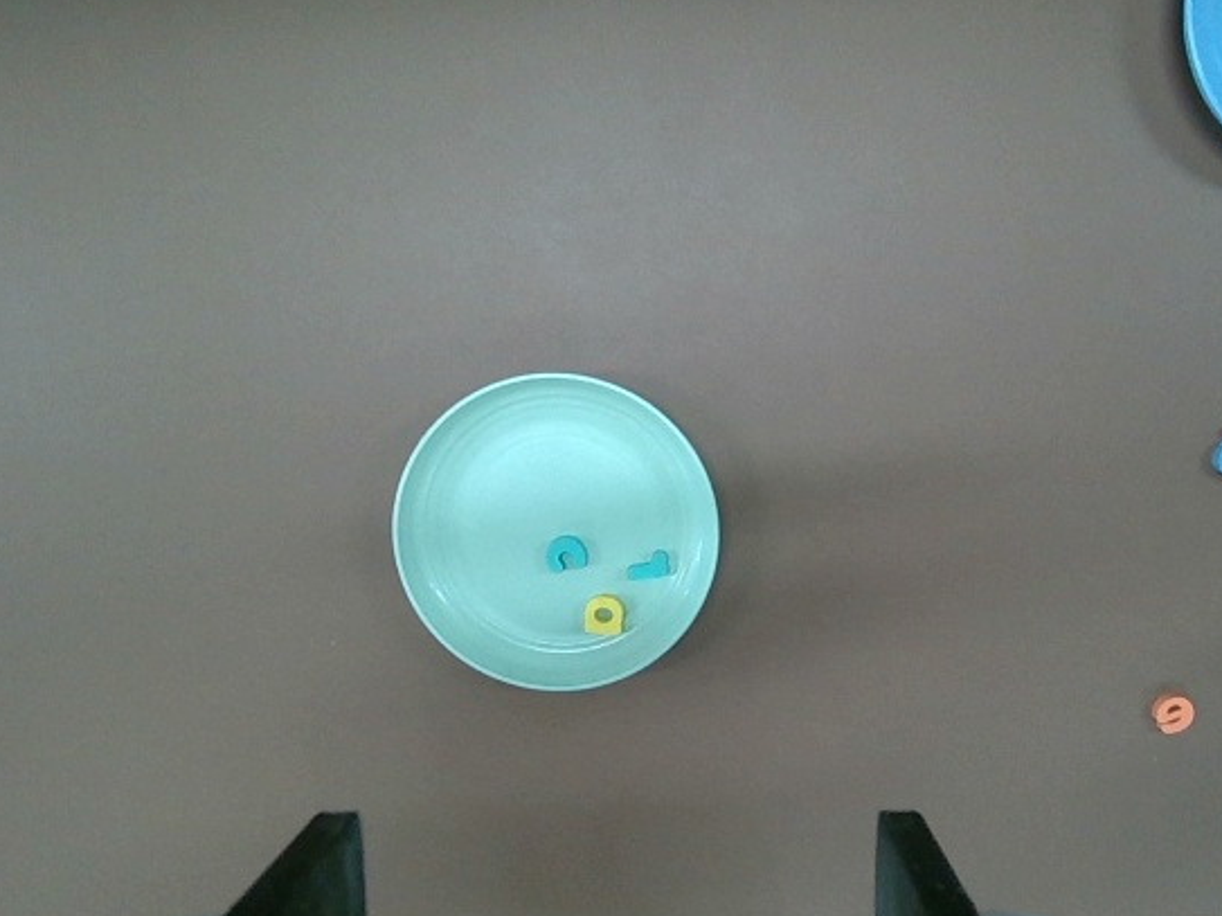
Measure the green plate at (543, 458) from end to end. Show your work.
Real size ≈ 19.6 cm
Endpoints: (441, 418), (669, 645)
Apparent size = √((669 − 441)² + (645 − 418)²) = 322 px
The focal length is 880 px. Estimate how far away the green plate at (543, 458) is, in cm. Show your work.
Distance from the camera = focal length × real size ÷ apparent size = 880 × 19.6 ÷ 322 = 53.6 cm
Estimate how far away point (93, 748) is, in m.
0.57
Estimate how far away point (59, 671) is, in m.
0.56
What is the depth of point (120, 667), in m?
0.56
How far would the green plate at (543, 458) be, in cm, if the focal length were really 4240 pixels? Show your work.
Distance from the camera = focal length × real size ÷ apparent size = 4240 × 19.6 ÷ 322 = 258.1 cm
